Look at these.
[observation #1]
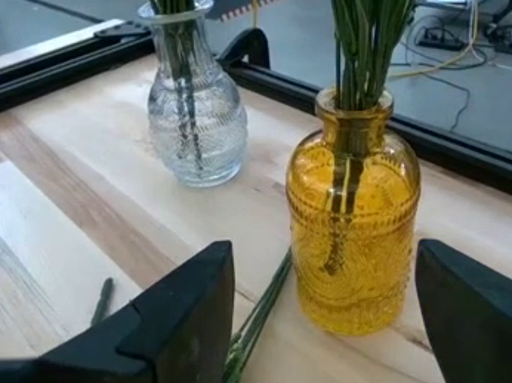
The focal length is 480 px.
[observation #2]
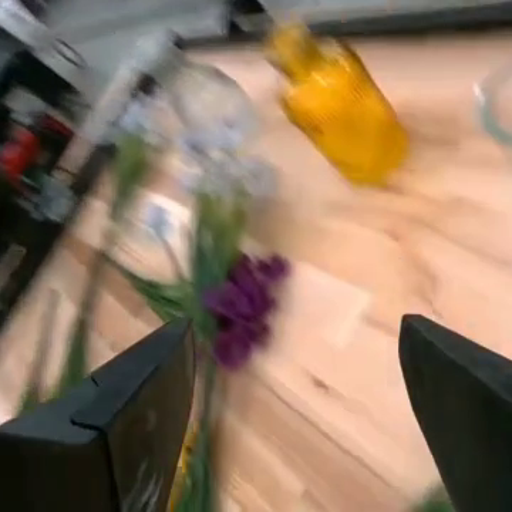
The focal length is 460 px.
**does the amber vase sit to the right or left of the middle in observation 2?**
right

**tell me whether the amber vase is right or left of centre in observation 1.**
right

